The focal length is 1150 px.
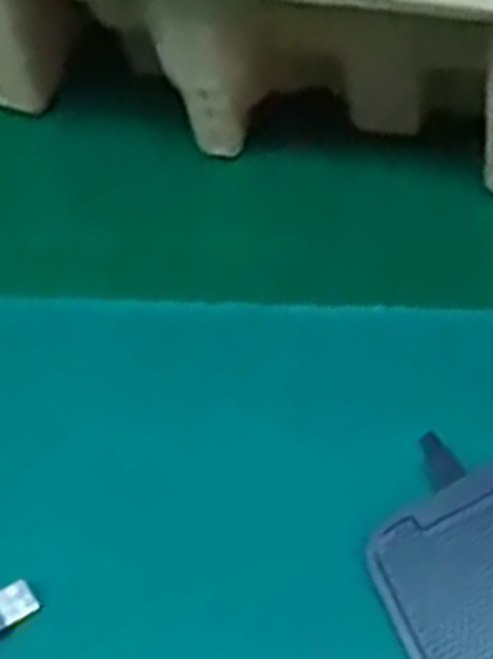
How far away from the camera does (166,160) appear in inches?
20.91

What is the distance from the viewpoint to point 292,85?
532 mm

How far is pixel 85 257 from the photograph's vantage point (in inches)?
21.55

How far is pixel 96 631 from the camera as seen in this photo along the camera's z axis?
392 millimetres

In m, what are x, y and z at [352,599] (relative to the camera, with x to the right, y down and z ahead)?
(0.037, 0.093, 0.386)

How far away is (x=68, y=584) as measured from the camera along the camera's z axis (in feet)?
1.30

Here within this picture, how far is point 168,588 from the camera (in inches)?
15.65

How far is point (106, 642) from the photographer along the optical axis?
1.282 feet

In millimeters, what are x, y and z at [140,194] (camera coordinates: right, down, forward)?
(-48, -60, 538)

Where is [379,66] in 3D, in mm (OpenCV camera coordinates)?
(54, -106, 483)

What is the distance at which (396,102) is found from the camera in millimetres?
496

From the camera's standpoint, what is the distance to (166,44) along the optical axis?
46.8 centimetres
